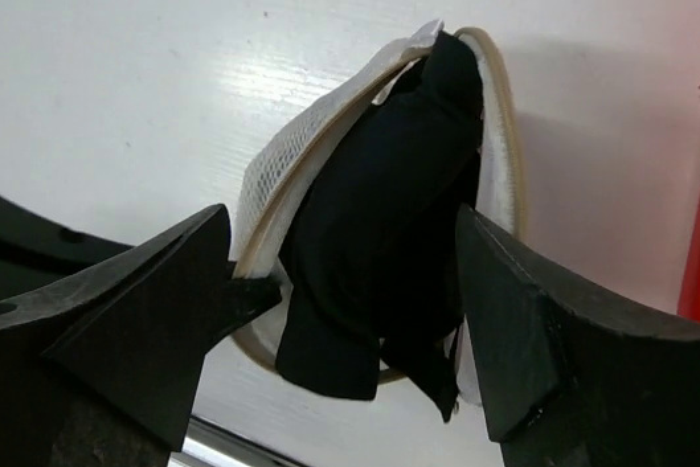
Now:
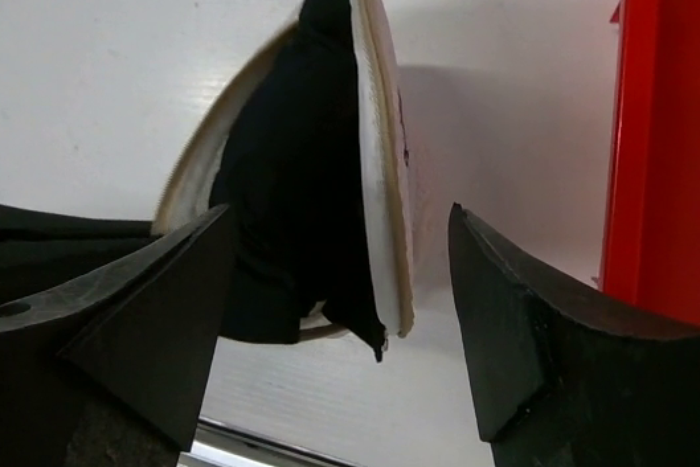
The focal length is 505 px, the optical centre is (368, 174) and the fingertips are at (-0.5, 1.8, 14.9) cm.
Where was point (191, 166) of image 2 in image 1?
[278, 210]
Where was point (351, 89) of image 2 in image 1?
[465, 155]
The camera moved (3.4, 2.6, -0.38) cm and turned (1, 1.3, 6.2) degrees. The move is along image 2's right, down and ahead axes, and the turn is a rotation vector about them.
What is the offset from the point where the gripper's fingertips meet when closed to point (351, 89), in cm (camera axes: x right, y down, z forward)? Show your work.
Same point in image 1: (465, 155)
Lens distortion: small
Without the rotation = (465, 155) rotated by (-1, -1.3, -6.2) degrees = (451, 154)
Shift in x = 451 - 351 = 100 px
Pixels from centre = 451 - 368 = 83 px
Depth = (focal length * move right - pixels from centre * move ahead) / shift = (505 * 3.4 - 83 * (-0.38)) / 100 = (1717 - (-31.54)) / 100 = 1748.54 / 100 = 17.5 cm
Right of the camera = (x - centre x) * depth / focal length = (351 - 368) * 17.5 / 505 = -0.6 cm
Down from the camera = (y - centre y) * depth / focal length = (89 - 174) * 17.5 / 505 = -2.9 cm
Offset = (right, down, depth) - fingertips = (-0.6, -2.9, 17.5) - (-0.5, 1.8, 14.9) = (-0.1, -4.7, 2.6) cm
Between the fingers? no
